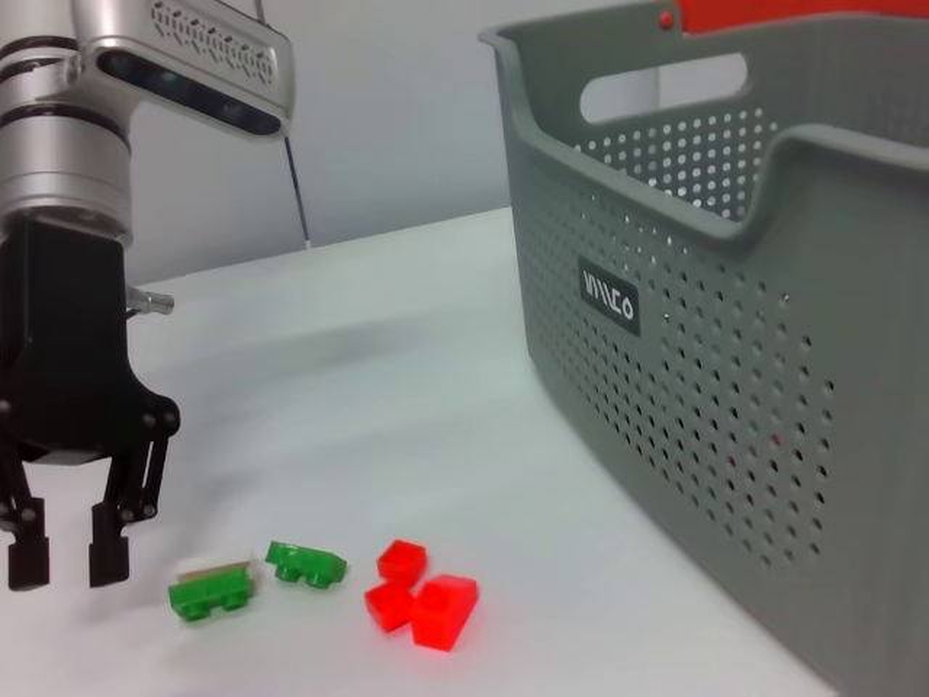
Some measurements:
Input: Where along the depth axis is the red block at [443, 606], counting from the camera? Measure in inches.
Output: About 13.5in.
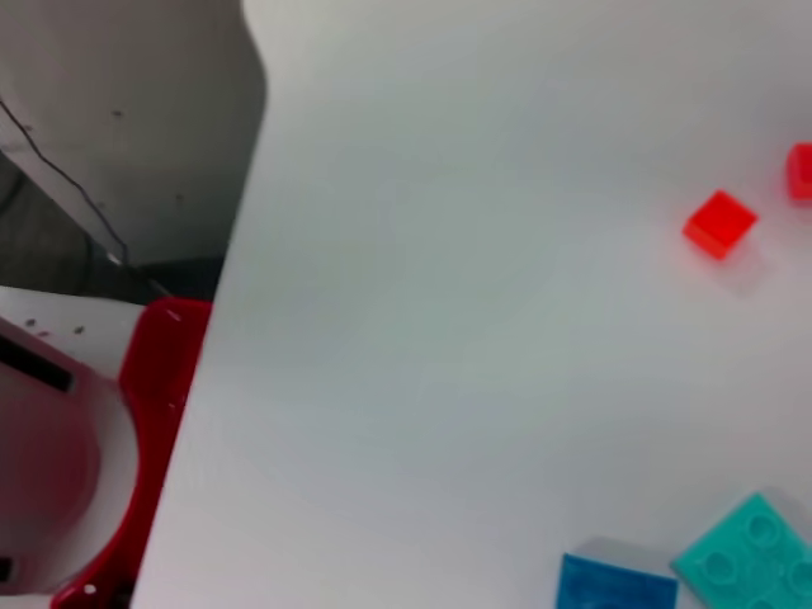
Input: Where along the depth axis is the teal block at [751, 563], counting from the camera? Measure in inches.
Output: About 8.6in.
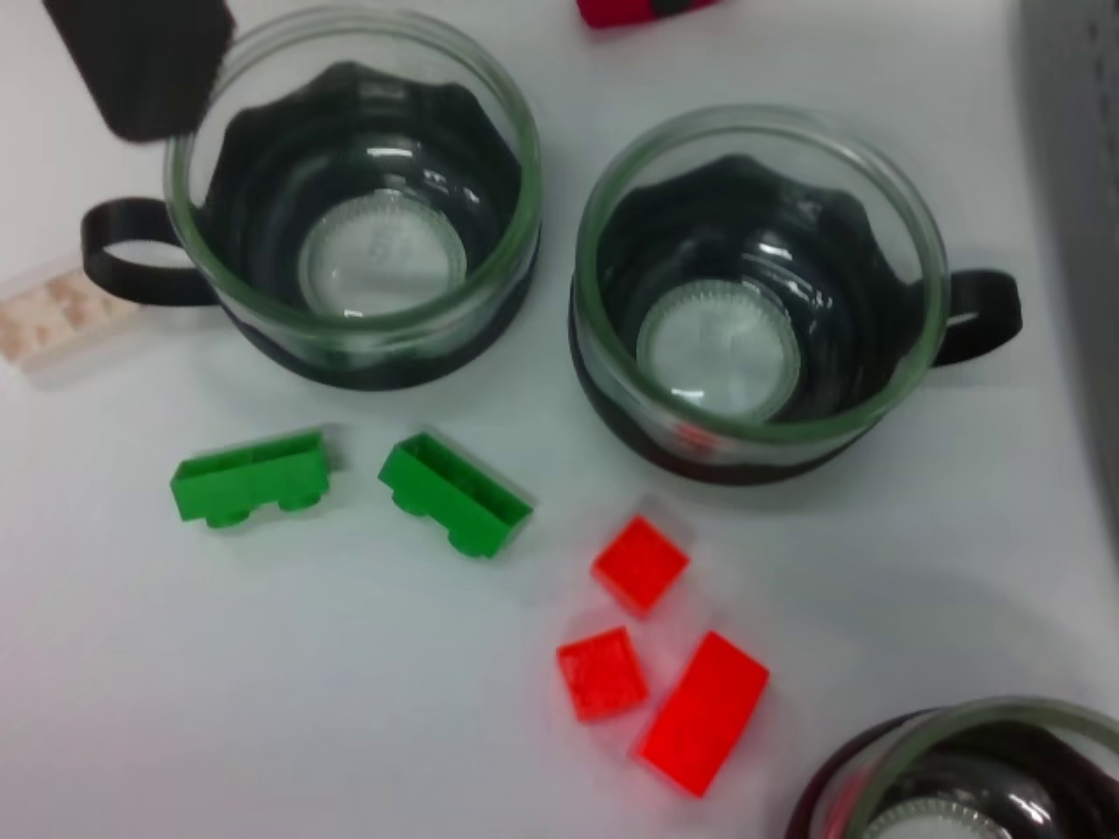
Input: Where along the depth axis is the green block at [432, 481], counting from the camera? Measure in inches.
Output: About 9.0in.
